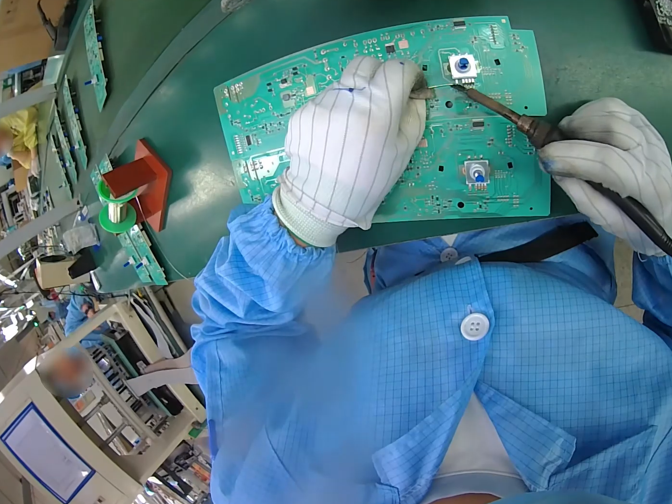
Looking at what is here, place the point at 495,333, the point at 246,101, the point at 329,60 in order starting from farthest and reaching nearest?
the point at 246,101 → the point at 329,60 → the point at 495,333

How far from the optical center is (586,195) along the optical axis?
0.135 m

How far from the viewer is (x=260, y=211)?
0.221 metres

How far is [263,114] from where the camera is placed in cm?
25.0

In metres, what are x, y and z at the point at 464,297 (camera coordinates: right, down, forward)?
(0.091, 0.033, 0.197)

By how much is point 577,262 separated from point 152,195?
60.9cm

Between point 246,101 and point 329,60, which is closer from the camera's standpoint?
point 329,60

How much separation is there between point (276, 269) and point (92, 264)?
1110 mm

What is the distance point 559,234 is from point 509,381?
0.195 meters

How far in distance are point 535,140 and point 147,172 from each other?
49.4 cm

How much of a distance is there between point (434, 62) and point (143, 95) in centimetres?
41.9

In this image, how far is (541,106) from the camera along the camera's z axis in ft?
0.535

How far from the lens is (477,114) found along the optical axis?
0.187 metres

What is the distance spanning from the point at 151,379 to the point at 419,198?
1152 millimetres

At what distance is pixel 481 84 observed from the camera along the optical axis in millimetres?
174

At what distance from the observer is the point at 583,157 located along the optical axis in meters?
0.116

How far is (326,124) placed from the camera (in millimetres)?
171

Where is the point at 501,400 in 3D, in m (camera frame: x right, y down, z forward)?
(0.102, 0.094, 0.148)

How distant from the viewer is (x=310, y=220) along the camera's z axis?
0.200 meters

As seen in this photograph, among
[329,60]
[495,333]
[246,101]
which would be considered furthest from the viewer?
[246,101]

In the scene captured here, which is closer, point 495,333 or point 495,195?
point 495,333

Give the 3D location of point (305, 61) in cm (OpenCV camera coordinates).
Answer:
(-2.8, -16.1, 21.3)

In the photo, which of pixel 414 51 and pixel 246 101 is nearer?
pixel 414 51
